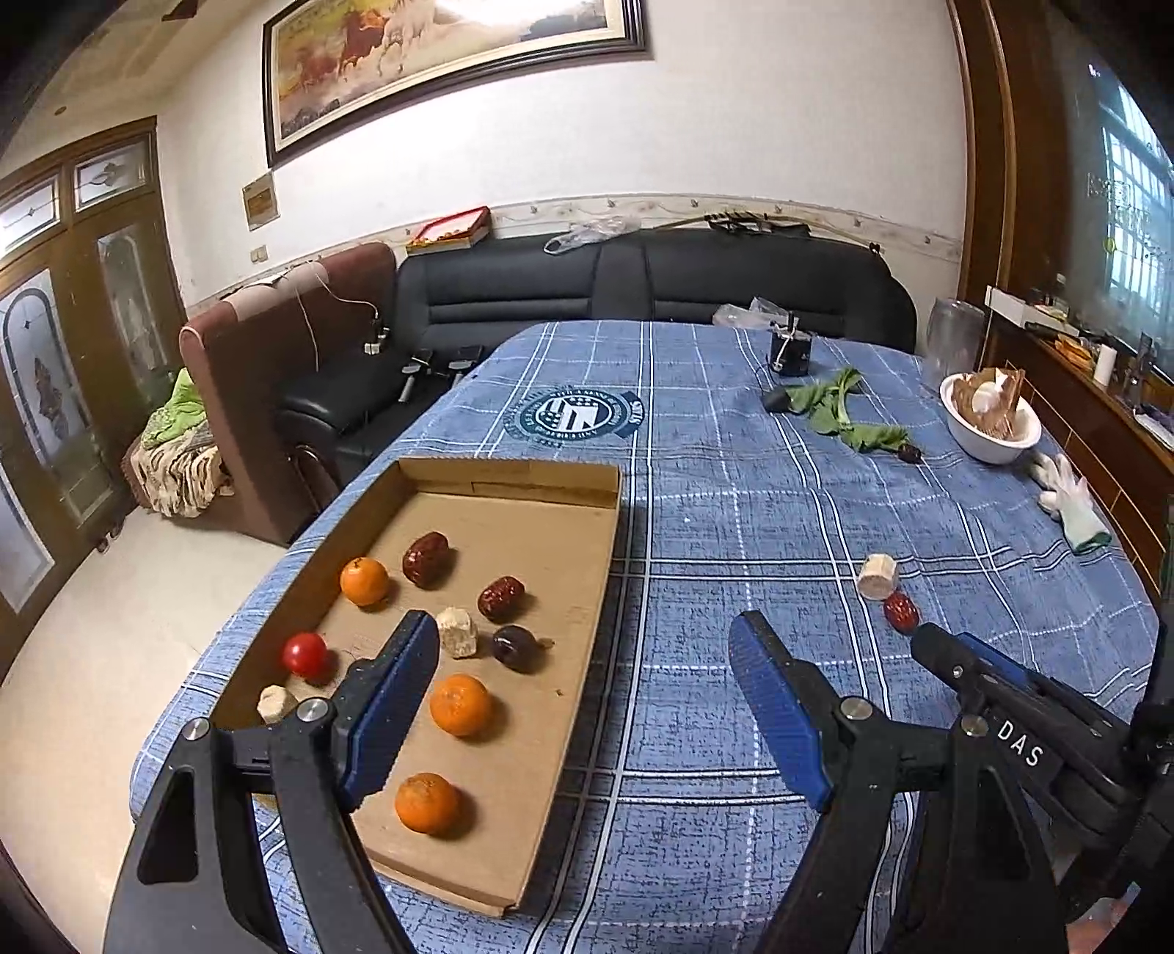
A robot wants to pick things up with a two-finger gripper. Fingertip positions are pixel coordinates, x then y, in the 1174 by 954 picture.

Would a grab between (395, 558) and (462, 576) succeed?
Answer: Yes

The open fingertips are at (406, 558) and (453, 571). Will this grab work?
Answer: Yes

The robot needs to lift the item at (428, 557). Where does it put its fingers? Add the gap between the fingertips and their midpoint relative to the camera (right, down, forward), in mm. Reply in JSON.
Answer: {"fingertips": [[399, 562], [457, 571]], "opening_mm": 50, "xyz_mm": [-114, 53, 311]}

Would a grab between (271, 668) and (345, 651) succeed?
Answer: No

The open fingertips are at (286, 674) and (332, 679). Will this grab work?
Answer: Yes

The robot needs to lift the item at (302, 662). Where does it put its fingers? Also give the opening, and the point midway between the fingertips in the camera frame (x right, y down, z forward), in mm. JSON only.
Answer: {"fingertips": [[285, 688], [340, 638]], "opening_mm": 54, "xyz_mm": [-178, 111, 242]}

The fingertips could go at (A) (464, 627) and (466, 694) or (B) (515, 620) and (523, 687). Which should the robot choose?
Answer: B

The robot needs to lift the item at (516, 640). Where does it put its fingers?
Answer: [[512, 688], [522, 619]]

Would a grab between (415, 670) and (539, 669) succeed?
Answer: No

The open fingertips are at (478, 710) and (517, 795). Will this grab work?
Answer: No

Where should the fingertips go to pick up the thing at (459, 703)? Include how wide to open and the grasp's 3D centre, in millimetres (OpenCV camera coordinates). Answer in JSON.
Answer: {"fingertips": [[423, 737], [507, 690]], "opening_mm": 56, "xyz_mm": [-65, 120, 220]}

